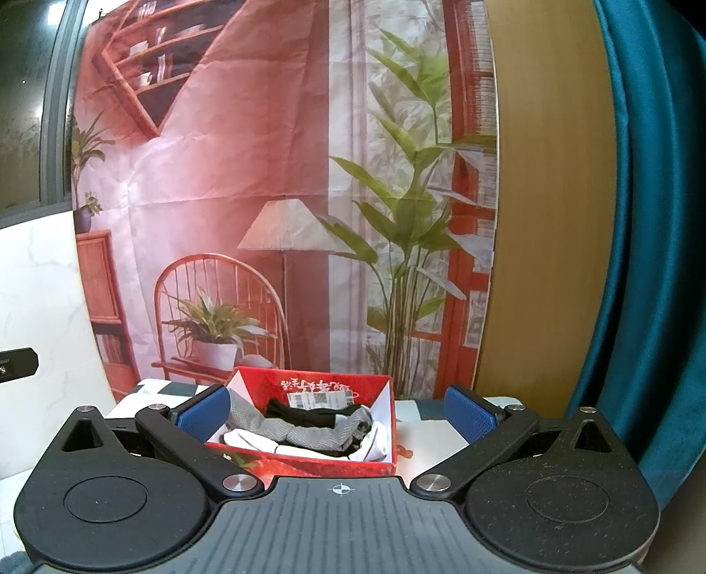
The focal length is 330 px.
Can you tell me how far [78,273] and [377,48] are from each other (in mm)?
1194

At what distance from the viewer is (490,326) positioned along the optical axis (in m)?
0.79

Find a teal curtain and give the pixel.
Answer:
(639,220)

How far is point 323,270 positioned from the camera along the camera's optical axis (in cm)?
81.0

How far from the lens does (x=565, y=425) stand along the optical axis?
0.239 feet

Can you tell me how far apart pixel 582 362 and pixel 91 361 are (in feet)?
5.44

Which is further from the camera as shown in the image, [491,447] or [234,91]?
[234,91]

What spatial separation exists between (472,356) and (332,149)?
0.64 meters

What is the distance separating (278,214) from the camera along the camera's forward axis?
0.77 metres

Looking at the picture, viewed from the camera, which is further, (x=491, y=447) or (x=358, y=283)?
(x=358, y=283)

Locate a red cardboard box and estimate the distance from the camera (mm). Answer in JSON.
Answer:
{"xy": [308, 462], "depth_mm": 419}

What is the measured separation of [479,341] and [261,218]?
0.65m

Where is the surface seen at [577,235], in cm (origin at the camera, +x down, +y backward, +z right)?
(-17.7, -64.0, 58.0)

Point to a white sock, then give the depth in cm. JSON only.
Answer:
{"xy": [247, 440], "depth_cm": 47.5}

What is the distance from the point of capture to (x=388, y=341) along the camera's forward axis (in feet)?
2.80

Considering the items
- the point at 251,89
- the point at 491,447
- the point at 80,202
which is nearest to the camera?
the point at 491,447

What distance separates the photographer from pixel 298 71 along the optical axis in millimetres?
641

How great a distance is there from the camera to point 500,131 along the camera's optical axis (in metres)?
0.62

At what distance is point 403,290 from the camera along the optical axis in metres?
0.81

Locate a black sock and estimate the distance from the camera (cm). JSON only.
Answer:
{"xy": [308, 415], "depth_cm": 59.0}

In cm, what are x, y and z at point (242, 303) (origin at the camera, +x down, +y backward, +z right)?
(-1.2, -86.1, -26.3)
